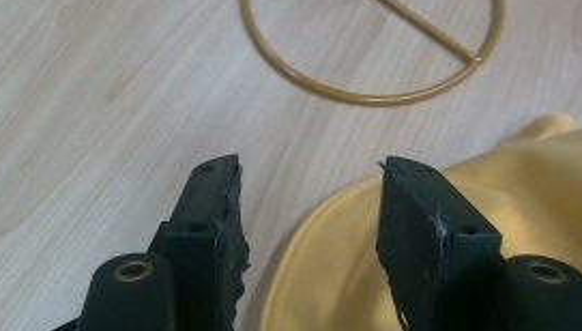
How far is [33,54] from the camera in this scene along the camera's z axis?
27.1cm

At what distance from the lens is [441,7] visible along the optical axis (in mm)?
295

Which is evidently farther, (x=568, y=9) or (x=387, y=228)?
(x=568, y=9)

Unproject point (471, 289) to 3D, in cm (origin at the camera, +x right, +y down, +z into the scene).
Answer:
(3.0, 2.0, 7.8)

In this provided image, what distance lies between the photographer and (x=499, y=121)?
0.266 m

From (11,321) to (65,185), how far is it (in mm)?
71

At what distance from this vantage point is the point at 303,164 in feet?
0.827

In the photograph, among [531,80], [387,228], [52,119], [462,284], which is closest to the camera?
[462,284]

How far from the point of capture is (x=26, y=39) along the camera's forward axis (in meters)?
0.275

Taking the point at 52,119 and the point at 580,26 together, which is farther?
the point at 580,26

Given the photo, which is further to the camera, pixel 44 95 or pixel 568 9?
pixel 568 9

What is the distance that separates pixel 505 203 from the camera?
0.164 m

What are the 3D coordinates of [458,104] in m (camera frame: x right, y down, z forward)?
(0.094, -0.034, 0.270)

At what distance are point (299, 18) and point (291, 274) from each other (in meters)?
0.160

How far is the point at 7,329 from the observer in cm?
21.3

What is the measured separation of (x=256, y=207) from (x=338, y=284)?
69mm

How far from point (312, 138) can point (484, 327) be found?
18.5 cm

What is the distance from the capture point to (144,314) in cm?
6.1

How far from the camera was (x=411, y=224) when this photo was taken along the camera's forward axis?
8.9 cm

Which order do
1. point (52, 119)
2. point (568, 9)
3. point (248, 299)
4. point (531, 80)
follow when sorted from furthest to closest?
1. point (568, 9)
2. point (531, 80)
3. point (52, 119)
4. point (248, 299)

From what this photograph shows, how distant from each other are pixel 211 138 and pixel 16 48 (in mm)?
135

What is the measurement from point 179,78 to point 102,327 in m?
0.226

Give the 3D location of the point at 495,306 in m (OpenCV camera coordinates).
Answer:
(0.032, 0.022, 0.075)
